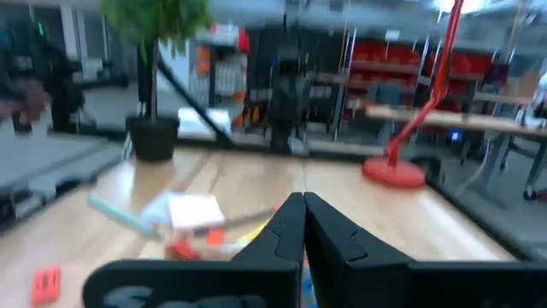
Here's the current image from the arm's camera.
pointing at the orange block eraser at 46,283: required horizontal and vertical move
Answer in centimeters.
Lining the jaws up with the orange block eraser at 46,283 requires a translation of 24.7 centimeters to the left and 16.8 centimeters down.
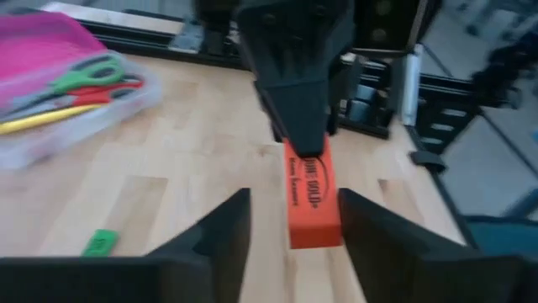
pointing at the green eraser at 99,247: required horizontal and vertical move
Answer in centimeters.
Lining the jaws up with the green eraser at 99,247 requires a translation of 17.4 centimeters to the left and 11.5 centimeters down.
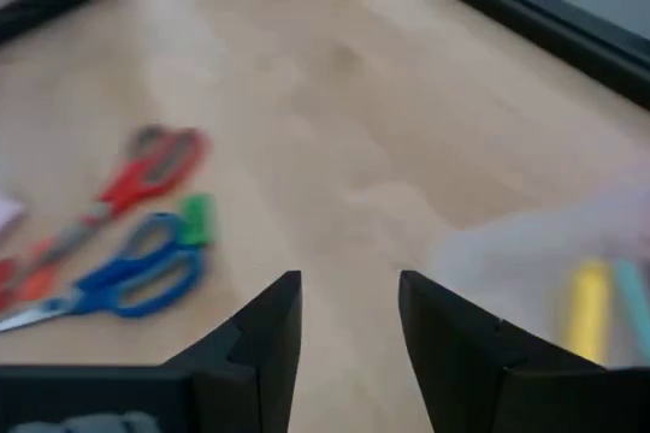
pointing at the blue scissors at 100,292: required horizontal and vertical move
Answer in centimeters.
Lining the jaws up with the blue scissors at 100,292 requires a translation of 16.1 centimeters to the left and 9.0 centimeters down.
